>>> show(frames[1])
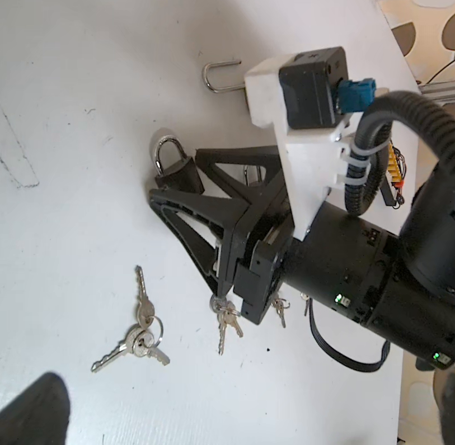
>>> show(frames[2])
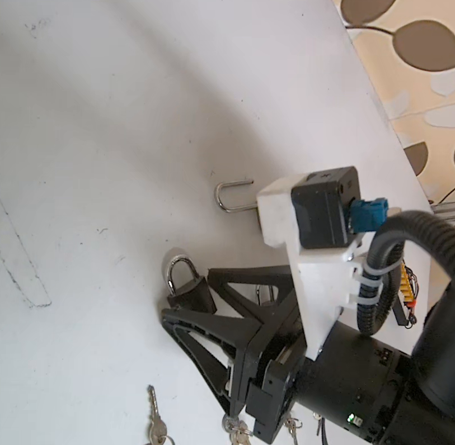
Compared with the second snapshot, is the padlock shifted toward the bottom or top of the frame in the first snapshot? Top
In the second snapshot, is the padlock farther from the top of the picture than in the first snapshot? Yes
